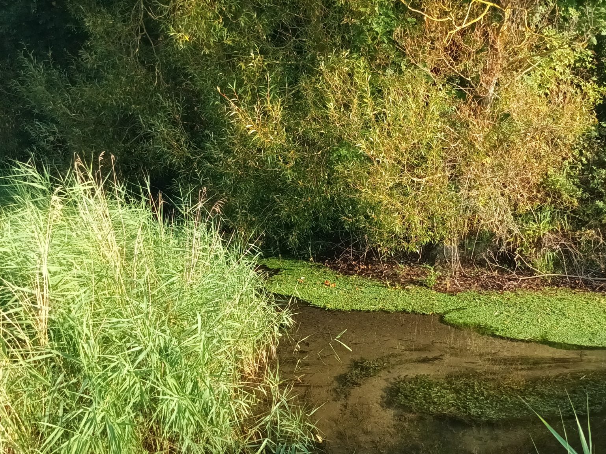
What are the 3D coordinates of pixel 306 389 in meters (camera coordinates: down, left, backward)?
(1.32, -0.03, -5.53)

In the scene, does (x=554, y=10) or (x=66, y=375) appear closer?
(x=66, y=375)

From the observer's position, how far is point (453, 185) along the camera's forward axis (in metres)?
7.69

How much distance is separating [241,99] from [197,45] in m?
0.88

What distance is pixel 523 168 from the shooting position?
24.8 ft

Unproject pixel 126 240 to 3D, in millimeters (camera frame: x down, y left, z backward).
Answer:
(100, 1287, -5052)

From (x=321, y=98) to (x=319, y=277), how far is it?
7.61 ft

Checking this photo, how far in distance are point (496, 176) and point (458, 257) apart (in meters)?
1.19

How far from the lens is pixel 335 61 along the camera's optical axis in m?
7.64

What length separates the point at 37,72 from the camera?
37.6 ft

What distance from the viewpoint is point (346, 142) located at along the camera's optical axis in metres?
7.64

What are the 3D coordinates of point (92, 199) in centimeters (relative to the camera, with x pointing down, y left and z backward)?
(-18, 140, -460)

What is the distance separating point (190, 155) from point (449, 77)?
3.66 metres

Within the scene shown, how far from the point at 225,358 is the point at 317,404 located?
84cm

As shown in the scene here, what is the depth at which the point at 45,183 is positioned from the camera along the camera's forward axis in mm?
5437

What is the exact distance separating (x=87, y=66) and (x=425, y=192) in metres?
5.88

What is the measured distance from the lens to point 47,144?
11.5 m

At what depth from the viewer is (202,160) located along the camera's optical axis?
9269 mm

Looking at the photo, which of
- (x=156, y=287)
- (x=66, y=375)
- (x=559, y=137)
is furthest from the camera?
(x=559, y=137)

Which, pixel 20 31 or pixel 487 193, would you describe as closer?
pixel 487 193

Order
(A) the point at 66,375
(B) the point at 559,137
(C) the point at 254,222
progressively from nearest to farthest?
(A) the point at 66,375 < (B) the point at 559,137 < (C) the point at 254,222

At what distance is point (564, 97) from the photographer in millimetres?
7699

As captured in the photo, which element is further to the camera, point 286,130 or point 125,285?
point 286,130
